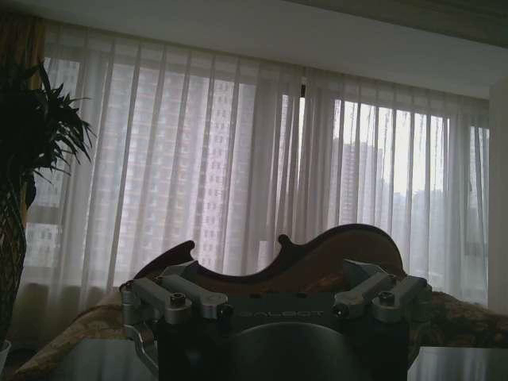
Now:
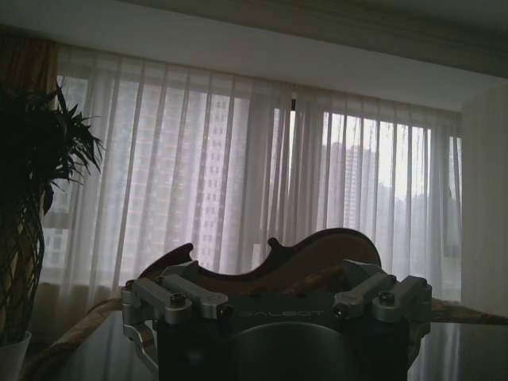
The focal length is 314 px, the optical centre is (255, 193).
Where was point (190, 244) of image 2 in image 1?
[191, 242]
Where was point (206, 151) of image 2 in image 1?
[209, 140]
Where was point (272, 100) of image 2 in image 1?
[280, 85]
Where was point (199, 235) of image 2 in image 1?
[201, 231]
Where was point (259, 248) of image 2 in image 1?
[265, 245]
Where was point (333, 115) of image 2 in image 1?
[346, 102]
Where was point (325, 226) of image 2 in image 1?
[337, 223]
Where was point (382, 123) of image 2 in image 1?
[398, 111]
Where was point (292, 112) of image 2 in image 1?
[301, 99]
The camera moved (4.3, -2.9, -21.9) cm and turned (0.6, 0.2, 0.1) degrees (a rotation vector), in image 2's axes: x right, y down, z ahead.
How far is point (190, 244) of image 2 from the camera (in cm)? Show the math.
In image 1: (191, 242)
Lens distortion: small
With the camera's turn undone = (191, 242) rotated by (-0.6, -0.2, -0.1) degrees = (190, 246)
Parallax in y = 246 - 244 = 2 px, too small to triangulate
Depth by eye ≈ 202.0 cm
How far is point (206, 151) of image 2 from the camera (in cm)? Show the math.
In image 1: (209, 140)
Lens distortion: small
With the camera's turn undone = (209, 140) rotated by (-0.6, -0.2, -0.1) degrees = (208, 143)
Parallax in y = 143 - 151 = -8 px, too small to triangulate
Depth by eye ≈ 267.8 cm
